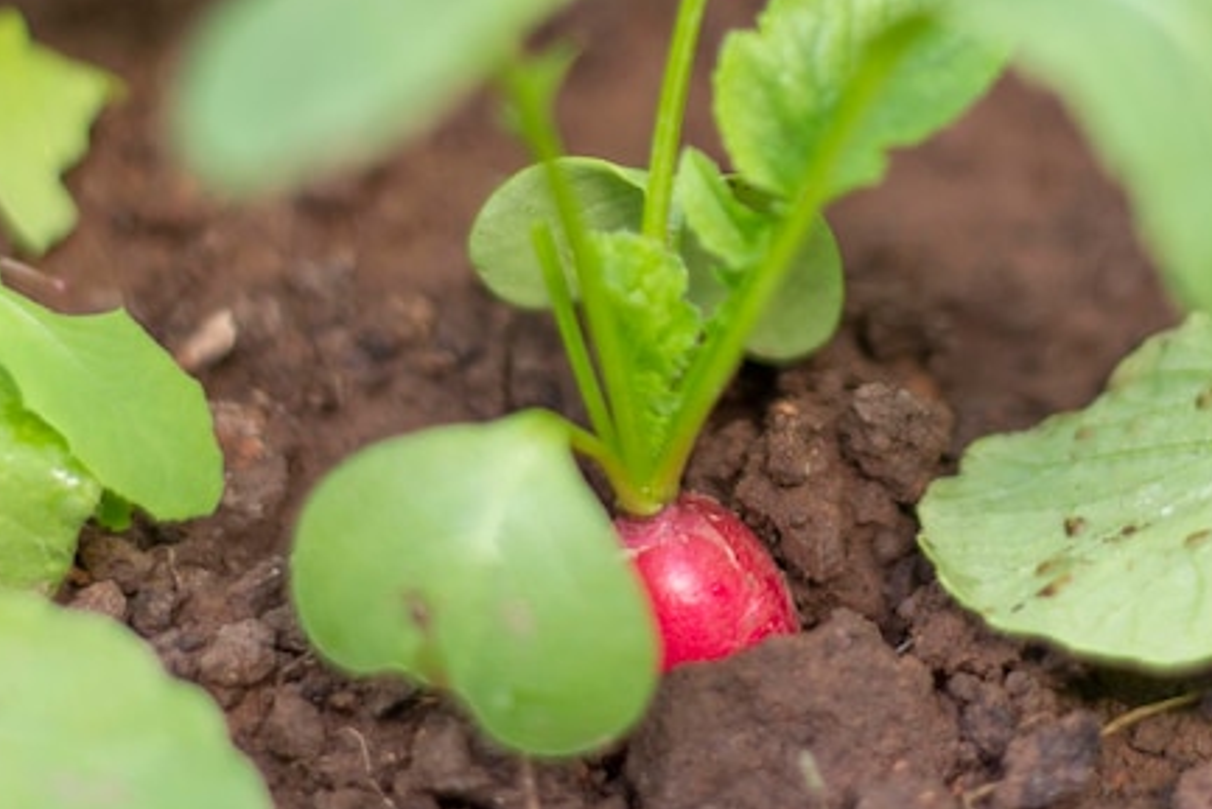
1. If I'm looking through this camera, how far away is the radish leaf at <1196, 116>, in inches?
Roughly 14.2 inches
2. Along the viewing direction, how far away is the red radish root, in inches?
Roughly 17.5 inches
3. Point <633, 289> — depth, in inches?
Roughly 17.2 inches
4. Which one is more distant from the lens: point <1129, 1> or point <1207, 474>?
Point <1207, 474>
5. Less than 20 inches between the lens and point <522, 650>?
Yes
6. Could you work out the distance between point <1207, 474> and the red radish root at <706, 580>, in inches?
Roughly 2.6 inches
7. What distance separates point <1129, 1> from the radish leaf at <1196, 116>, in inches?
Roughly 0.6 inches
